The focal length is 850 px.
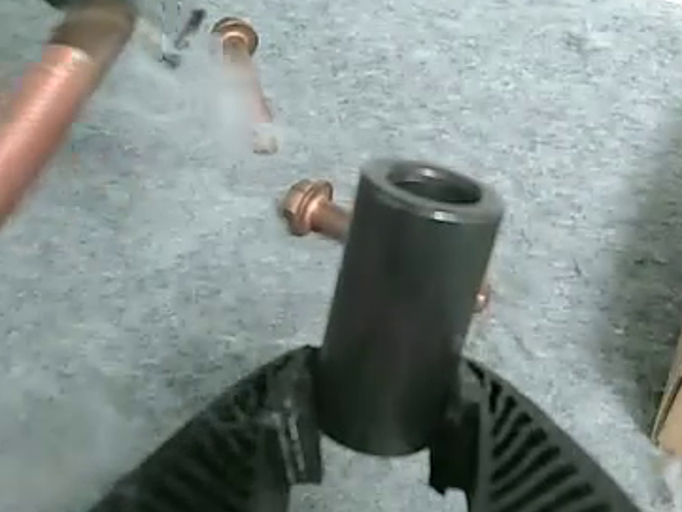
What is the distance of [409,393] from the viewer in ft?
0.36

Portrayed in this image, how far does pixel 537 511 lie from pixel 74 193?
0.23 meters

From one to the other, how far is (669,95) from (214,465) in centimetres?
31.8

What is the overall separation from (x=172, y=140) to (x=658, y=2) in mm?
260

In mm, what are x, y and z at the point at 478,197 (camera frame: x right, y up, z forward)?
(18, 8, 108)

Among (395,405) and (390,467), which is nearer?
(395,405)

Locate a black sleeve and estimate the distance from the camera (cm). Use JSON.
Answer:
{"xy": [405, 293], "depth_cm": 10.4}

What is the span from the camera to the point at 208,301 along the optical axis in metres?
0.26

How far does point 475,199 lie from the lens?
0.358 ft

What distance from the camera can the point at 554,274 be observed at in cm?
27.7

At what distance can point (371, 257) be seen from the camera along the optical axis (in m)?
0.10

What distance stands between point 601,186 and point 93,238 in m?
0.18

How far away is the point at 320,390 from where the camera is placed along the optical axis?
117 millimetres

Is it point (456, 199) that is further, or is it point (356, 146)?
point (356, 146)

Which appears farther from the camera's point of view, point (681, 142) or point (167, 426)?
point (681, 142)

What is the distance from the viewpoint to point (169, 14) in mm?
133

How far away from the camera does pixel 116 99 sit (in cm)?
33.6

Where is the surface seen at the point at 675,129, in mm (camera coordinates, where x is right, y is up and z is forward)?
(139, 53, 342)
